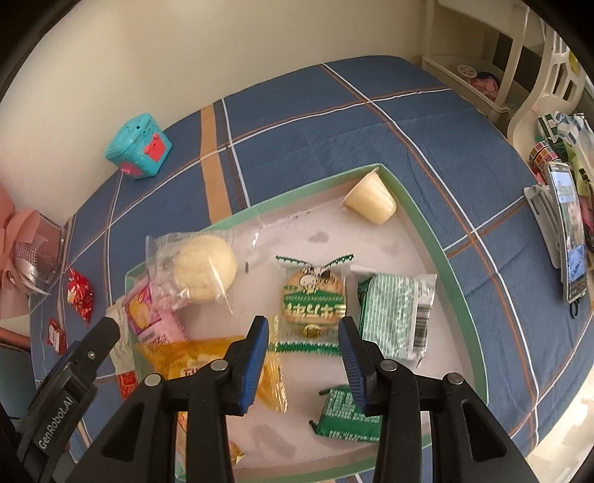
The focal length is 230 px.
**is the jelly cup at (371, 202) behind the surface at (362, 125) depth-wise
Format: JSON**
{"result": false}

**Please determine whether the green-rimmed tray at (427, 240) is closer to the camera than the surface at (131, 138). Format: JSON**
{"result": true}

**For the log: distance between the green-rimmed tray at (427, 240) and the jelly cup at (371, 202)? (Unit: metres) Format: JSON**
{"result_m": 0.056}

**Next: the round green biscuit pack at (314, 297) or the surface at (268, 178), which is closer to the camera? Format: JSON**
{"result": "round green biscuit pack at (314, 297)"}

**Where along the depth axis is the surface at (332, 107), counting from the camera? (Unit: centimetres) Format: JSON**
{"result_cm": 25.7}

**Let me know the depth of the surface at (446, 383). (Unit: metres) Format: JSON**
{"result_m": 0.060}

